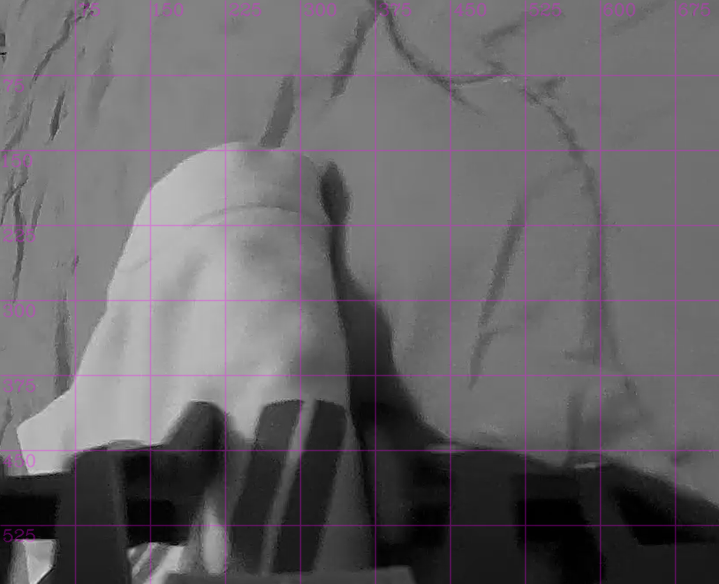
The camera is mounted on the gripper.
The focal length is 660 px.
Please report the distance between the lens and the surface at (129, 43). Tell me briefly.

About 41.9 cm from the camera.

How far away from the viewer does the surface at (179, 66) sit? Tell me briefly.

It's about 28.5 cm away.

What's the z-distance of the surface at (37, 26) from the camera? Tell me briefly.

I'd estimate 82.2 cm.

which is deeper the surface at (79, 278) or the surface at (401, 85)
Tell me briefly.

I think the surface at (79, 278).

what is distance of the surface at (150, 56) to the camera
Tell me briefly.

34.7 cm, roughly.

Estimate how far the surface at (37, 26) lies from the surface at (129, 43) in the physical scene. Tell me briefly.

Looks like 54.8 cm.

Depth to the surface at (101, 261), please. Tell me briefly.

33.1 cm from the camera.

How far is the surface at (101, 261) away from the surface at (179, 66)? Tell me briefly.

Approximately 11.4 cm.

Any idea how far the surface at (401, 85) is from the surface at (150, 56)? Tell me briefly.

roughly 26.5 cm

